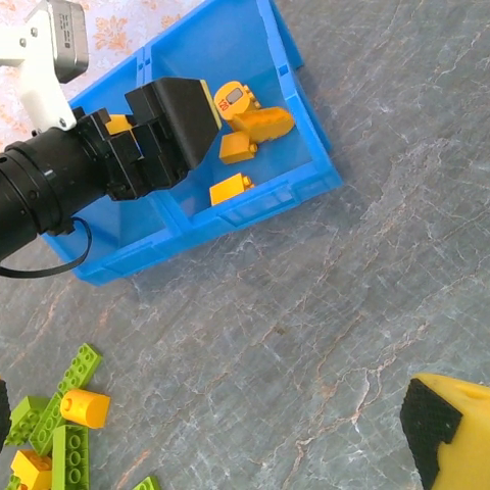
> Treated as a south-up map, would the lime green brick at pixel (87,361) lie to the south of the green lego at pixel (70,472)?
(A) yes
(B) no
(A)
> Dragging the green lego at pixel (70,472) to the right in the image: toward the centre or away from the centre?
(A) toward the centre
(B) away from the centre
(A)
